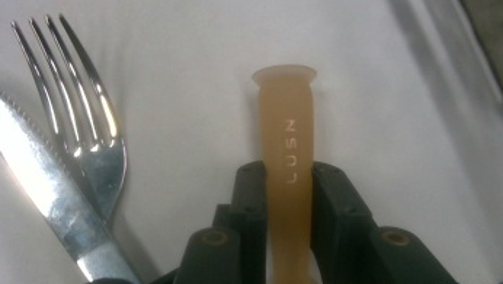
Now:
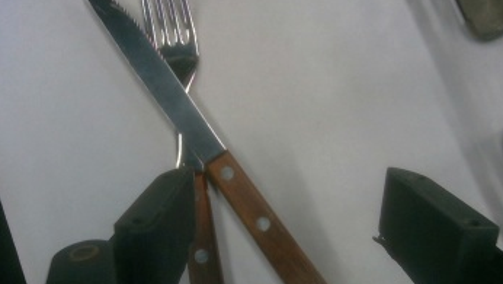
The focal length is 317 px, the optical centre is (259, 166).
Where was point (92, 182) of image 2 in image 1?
out of view
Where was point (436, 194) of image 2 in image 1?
on the gripper
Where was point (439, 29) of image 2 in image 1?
[467, 109]
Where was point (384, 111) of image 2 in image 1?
hidden
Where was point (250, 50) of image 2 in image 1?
[199, 151]
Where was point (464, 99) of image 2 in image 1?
out of view
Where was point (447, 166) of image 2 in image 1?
out of view
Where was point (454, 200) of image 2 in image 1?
on the gripper
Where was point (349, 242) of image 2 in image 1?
out of view
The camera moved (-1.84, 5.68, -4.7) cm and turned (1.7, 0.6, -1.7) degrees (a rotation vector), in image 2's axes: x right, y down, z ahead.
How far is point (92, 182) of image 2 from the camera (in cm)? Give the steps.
Match in image 1: out of view, so can't triangulate
Depth by eye ~ 15.2 cm
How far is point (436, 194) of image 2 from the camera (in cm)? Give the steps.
Match in image 1: it moves with the camera, so can't triangulate
Depth by eye ~ 8.0 cm
